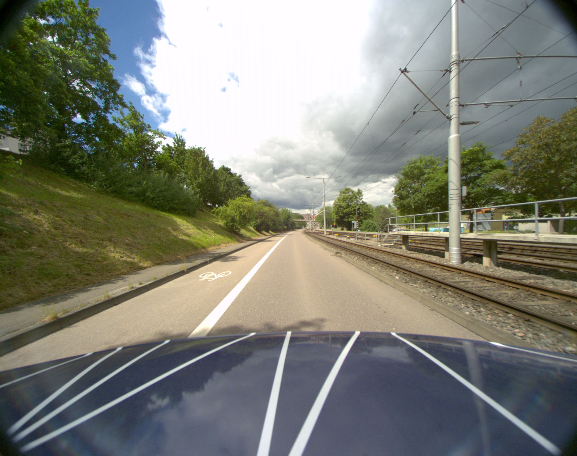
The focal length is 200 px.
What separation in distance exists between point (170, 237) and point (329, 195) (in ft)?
101

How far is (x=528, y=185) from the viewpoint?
14.9 metres

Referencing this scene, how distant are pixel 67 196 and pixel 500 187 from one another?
3117 centimetres

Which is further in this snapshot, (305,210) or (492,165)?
(305,210)

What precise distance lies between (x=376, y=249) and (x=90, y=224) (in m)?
14.9

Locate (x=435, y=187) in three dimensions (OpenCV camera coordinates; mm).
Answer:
(14647, -4310, 20418)

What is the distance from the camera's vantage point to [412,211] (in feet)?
103

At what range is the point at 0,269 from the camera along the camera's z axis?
15.0 feet

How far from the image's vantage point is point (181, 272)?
23.8 ft

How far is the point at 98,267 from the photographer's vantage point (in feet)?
21.1

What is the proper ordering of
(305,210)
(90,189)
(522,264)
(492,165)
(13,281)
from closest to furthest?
(13,281)
(522,264)
(90,189)
(492,165)
(305,210)

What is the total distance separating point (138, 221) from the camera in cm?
1104

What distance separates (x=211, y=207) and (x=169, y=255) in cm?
3726

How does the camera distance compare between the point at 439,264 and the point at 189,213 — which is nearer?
the point at 439,264

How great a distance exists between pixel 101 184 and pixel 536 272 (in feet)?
73.3

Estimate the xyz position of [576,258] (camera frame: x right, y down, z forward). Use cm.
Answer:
(1107, 108, 781)

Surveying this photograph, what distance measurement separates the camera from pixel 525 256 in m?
8.09

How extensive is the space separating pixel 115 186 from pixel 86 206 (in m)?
6.10

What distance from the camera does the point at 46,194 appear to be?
366 inches

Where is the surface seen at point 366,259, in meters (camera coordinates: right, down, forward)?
(3.65, 1.40, 9.55)

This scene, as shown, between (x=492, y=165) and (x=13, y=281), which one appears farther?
(x=492, y=165)

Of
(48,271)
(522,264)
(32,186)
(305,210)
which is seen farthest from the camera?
(305,210)

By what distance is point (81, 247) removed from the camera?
6874 mm
